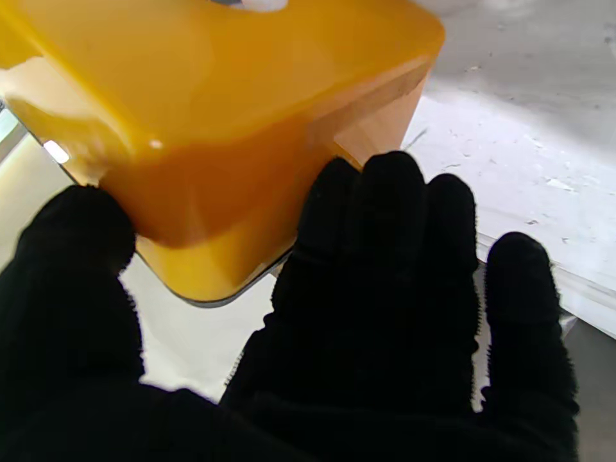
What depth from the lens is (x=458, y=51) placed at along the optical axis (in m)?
0.15

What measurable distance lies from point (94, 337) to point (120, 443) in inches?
0.84

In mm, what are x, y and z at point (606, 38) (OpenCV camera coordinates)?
(91, -59, 100)

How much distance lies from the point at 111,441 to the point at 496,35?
0.16m

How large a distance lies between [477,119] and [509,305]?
12.5 centimetres

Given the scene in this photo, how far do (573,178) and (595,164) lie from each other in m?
0.02

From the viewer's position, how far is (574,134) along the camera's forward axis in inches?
5.59

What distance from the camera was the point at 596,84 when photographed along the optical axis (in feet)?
0.38

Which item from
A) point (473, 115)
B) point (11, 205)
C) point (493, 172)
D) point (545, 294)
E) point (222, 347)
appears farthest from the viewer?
point (11, 205)

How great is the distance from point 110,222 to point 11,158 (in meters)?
0.99

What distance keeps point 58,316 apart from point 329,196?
0.212ft

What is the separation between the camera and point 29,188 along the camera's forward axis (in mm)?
777

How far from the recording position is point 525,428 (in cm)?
7.7

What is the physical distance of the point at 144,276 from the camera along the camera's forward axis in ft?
1.96

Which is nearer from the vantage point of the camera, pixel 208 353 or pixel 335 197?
pixel 335 197

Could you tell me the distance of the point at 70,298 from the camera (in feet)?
0.21

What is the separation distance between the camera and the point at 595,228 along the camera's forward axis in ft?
0.64

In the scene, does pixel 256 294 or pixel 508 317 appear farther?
pixel 256 294

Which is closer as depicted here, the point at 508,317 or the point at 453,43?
the point at 508,317

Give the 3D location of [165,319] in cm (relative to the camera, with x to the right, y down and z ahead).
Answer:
(-22.2, 13.8, 55.9)

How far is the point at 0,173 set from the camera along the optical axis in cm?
82.6

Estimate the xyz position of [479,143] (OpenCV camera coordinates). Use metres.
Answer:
(0.100, -0.051, 0.199)

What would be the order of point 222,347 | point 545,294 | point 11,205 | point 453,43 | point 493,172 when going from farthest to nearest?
1. point 11,205
2. point 222,347
3. point 493,172
4. point 453,43
5. point 545,294
